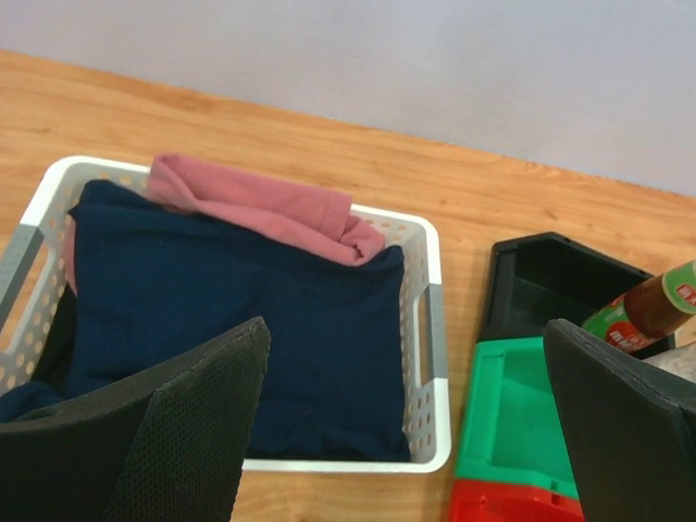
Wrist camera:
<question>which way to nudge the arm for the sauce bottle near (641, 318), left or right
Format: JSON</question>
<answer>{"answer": "right"}</answer>
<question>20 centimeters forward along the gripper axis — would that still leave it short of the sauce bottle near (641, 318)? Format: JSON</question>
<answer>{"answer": false}</answer>
